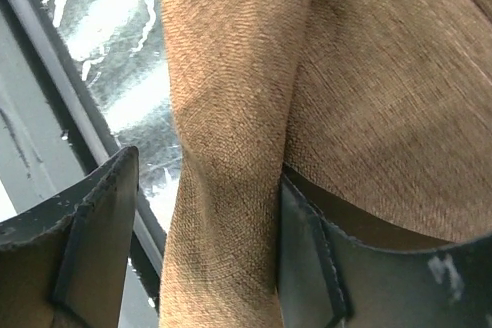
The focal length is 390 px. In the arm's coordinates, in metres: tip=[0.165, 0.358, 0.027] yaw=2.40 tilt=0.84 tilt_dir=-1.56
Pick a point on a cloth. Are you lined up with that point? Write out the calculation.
Cloth: pixel (357, 64)
Spot straight below the gripper: (222, 144)
Error right in the image ≈ 0.051 m
Error up in the image ≈ 0.039 m
Image right, in the arm's axes = (cos(yaw), sin(yaw)) = (cos(2.40), sin(2.40)) = (-0.737, 0.675)
Image up, in the arm's axes = (-sin(yaw), cos(yaw)) = (-0.675, -0.737)
Move = error right × image right + error up × image up = 0.051 × (-0.737, 0.675) + 0.039 × (-0.675, -0.737) = (-0.064, 0.006) m
New position = tip + move = (0.165, 0.358) + (-0.064, 0.006) = (0.101, 0.364) m
Distance to move = √((-0.064)² + 0.006²) = 0.064 m
Lined up (within 0.02 m)? 0.064 ≥ 0.02, so no
